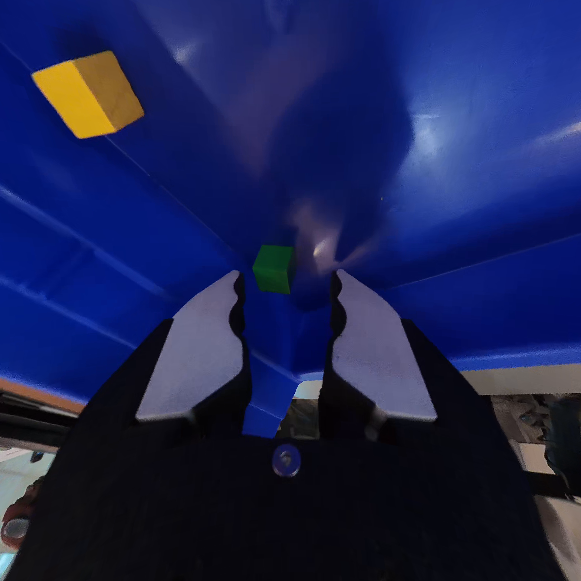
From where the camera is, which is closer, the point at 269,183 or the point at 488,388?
the point at 269,183

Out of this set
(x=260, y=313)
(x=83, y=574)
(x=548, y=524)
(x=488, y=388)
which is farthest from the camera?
(x=548, y=524)

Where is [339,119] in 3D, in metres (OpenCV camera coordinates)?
(0.019, -0.064, 0.092)

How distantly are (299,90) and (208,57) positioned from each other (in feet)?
0.11

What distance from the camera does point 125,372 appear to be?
0.234 feet

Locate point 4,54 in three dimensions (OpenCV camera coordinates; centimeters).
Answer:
(-11.2, -9.2, 9.5)

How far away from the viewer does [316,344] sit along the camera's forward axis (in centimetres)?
16.9

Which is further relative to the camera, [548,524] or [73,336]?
[548,524]

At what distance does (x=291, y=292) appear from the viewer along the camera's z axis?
0.18 meters

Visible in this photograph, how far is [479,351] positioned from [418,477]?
0.08 meters

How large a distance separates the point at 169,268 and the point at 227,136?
6.9 centimetres

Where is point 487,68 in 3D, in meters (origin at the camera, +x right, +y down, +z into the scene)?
(0.060, -0.067, 0.074)

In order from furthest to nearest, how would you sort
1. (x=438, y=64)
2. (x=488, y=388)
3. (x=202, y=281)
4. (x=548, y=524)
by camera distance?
1. (x=548, y=524)
2. (x=488, y=388)
3. (x=202, y=281)
4. (x=438, y=64)

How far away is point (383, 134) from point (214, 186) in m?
0.08

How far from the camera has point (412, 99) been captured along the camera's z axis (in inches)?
3.26

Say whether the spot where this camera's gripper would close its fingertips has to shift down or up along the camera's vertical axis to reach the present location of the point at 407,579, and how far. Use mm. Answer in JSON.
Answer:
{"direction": "down", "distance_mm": 52}

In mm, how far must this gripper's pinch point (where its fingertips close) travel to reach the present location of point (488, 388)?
231

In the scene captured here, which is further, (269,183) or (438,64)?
(269,183)

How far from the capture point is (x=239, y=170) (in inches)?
4.54

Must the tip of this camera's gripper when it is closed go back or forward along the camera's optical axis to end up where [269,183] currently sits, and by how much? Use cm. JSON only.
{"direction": "back", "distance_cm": 2.7}

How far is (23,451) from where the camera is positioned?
526 millimetres

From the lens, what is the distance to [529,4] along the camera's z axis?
0.209 ft

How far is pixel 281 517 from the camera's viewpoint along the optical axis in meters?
0.04

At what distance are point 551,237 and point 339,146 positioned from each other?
0.337 feet

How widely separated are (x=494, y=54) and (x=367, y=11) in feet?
0.13

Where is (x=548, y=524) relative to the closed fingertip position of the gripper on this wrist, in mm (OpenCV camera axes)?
(327, 305, 165)

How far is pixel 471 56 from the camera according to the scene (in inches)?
2.87
